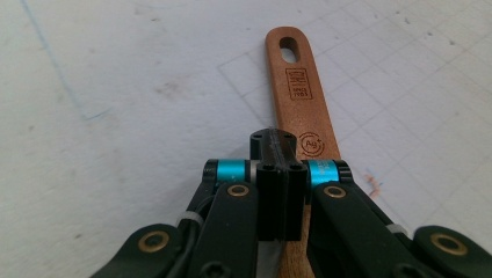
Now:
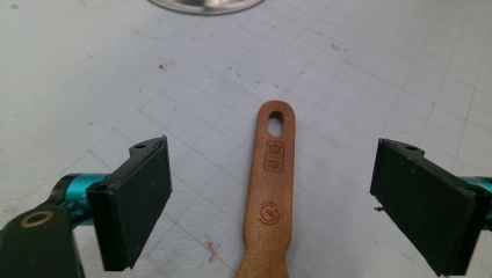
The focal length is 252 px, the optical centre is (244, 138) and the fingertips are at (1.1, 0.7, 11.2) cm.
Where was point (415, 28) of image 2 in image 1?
out of view
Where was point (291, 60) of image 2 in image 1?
[472, 20]
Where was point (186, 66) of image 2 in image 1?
[349, 0]
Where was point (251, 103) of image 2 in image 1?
[422, 52]
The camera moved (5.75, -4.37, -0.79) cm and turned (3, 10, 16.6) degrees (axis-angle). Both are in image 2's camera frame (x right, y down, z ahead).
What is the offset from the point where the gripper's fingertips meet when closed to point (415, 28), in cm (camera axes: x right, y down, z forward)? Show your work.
Match in image 1: out of view, so can't triangulate
Estimated depth: about 24.2 cm
Right of the camera: about 16.6 cm
Down from the camera: about -10.7 cm
Offset = (right, down, depth) - fingertips = (16.6, -10.7, 24.2) - (1.1, 0.7, 11.2) = (15.5, -11.4, 13.0) cm
Is that point where the fingertips would close? no
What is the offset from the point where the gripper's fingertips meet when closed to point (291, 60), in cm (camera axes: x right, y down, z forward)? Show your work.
Match in image 1: (472, 20)
Lens distortion: small
Corrected for the turn = (472, 20) rotated by (-3, -10, -16.6) degrees = (365, 2)
Parallax in x = 365 - 291 = 74 px
Pixels from centre = 365 - 244 = 121 px
Depth = (focal length * move right - pixels from centre * move ahead) / parallax = (252 * 5.75 - 121 * (-0.79)) / 74 = (1449 - (-95.59)) / 74 = 1544.59 / 74 = 20.9 cm
Right of the camera = (x - centre x) * depth / focal length = (291 - 244) * 20.9 / 252 = 3.9 cm
Down from the camera = (y - centre y) * depth / focal length = (60 - 138) * 20.9 / 252 = -6.5 cm
Offset = (right, down, depth) - fingertips = (3.9, -6.5, 20.9) - (1.1, 0.7, 11.2) = (2.8, -7.2, 9.7) cm
Is that point where the fingertips would close? no
